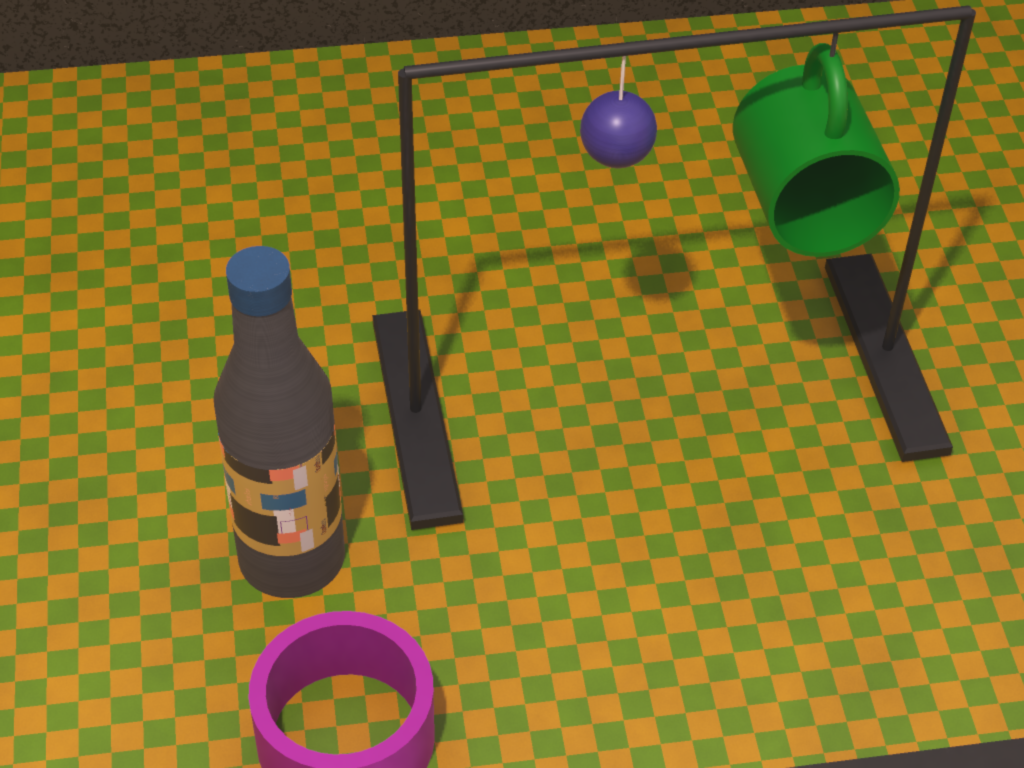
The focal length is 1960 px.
1. Quick check: how far is the mug at <803, 135> from the surface at <303, 433>? Use millimetres. Roughly is fine.
roughly 302 millimeters
2. I'm trying to figure out how much farther back the surface at <721, 246> is than the mug at <803, 135>. Any idea? Use millimetres. Roughly is fine.
roughly 243 millimeters
3. Depth to the bottle at <277, 437>, please. Use millimetres. Roughly is fine.
roughly 977 millimeters
4. how far away is the bottle at <277, 437> from the surface at <917, 388>
Use millimetres. Roughly is fine.
roughly 410 millimeters
5. What's the depth to the surface at <917, 388>? Use millimetres. Roughly is fine.
roughly 1173 millimeters
6. Distance, the surface at <450, 519> to the ball at <618, 129>? Use millimetres. Roughly is fine.
roughly 252 millimeters
7. ok so the ball at <618, 129> and the surface at <901, 461>, which one is further away from the camera in this shot
the surface at <901, 461>
8. Which object, the surface at <455, 454> or the surface at <303, 433>, has more distance to the camera?
the surface at <455, 454>
